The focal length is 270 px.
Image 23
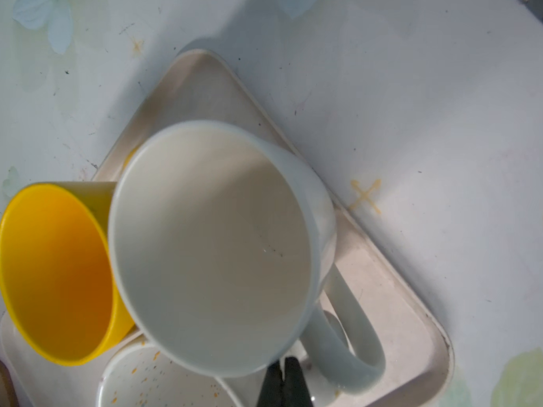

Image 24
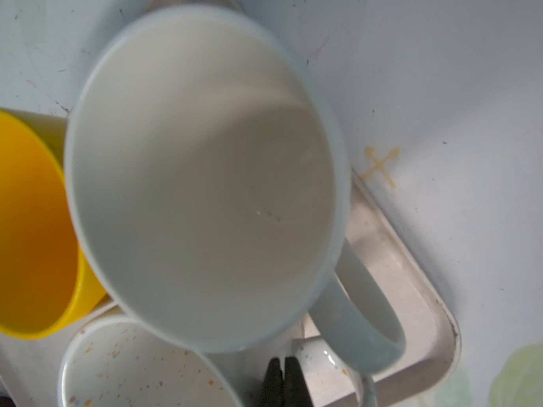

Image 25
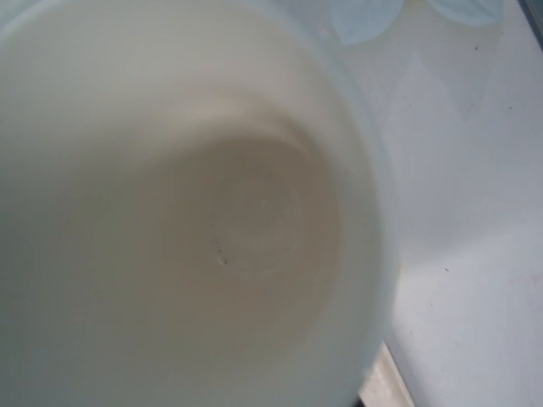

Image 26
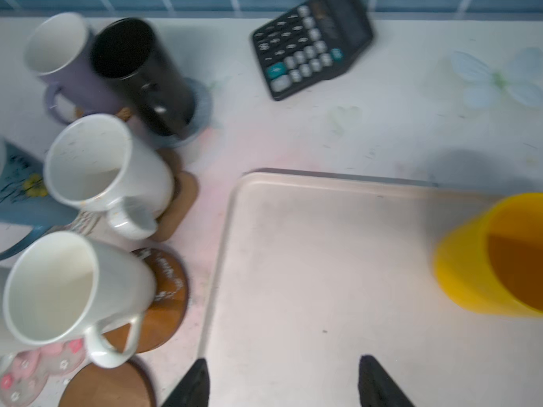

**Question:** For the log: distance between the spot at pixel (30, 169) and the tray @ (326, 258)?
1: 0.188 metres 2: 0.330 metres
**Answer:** 2

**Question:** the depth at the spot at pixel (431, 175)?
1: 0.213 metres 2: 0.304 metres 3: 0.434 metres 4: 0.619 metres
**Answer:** 2

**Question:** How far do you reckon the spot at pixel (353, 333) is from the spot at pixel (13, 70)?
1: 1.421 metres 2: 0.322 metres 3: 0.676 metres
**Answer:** 3

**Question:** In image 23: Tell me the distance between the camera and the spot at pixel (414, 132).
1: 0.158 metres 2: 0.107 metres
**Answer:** 1

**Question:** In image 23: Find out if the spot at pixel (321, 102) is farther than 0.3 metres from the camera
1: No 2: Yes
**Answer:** 1

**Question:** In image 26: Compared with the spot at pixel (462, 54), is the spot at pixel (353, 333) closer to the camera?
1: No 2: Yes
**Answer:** 2

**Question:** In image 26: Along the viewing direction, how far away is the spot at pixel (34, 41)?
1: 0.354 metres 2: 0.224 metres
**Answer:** 1

